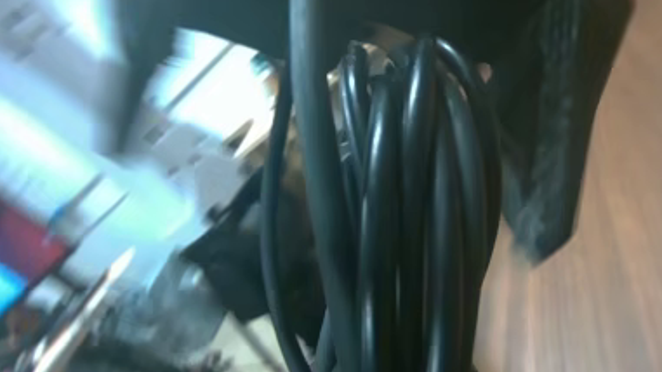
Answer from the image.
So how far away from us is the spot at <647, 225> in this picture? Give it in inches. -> roughly 12.5 in
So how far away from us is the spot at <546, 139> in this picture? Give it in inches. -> roughly 4.8 in
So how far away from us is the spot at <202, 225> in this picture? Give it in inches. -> roughly 14.6 in
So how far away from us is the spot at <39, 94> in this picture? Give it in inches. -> roughly 14.1 in
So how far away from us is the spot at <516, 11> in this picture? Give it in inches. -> roughly 5.6 in
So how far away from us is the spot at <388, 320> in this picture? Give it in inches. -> roughly 2.9 in
